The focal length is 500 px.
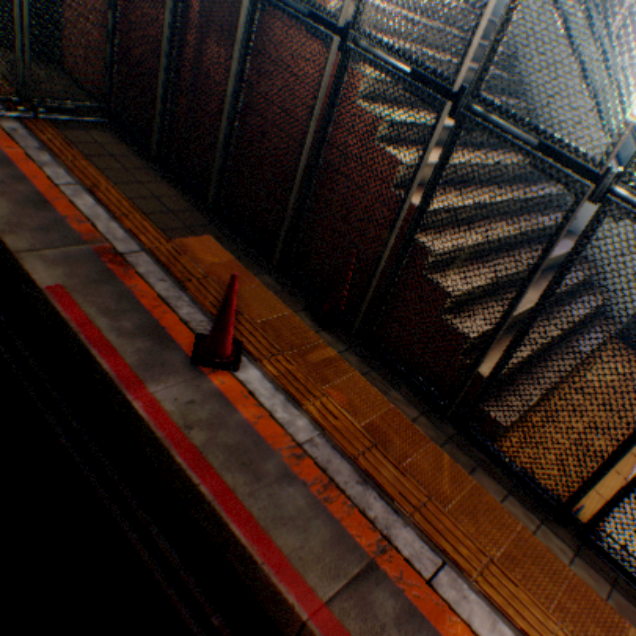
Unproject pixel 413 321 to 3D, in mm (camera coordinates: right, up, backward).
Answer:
(963, -35, -4896)

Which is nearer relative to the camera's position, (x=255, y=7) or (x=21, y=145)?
(x=255, y=7)

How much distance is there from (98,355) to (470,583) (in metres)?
3.29

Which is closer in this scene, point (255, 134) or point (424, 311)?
point (424, 311)

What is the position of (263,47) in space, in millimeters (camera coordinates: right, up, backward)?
(-538, 2819, -5515)

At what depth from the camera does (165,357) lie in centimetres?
438

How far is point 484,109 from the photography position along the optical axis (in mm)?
3606

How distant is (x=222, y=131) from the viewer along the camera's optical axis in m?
5.87

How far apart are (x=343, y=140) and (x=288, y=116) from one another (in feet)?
1.93

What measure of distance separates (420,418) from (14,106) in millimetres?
6591

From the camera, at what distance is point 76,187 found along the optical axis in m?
6.08

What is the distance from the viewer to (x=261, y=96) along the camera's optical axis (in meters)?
5.71

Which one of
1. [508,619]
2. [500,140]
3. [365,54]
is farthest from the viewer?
[365,54]

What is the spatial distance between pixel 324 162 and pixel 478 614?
427 centimetres

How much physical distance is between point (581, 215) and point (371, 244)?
4292 millimetres

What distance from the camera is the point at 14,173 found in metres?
5.97

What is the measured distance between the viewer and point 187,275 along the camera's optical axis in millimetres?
5323

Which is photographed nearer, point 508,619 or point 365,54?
point 508,619

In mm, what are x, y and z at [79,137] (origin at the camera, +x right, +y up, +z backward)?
(-3016, 2314, -7091)

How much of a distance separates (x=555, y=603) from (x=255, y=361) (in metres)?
3.08

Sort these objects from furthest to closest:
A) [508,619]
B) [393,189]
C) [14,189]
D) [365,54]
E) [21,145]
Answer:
[21,145]
[14,189]
[393,189]
[365,54]
[508,619]

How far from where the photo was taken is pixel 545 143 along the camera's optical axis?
3.34 metres

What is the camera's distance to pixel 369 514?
11.9ft
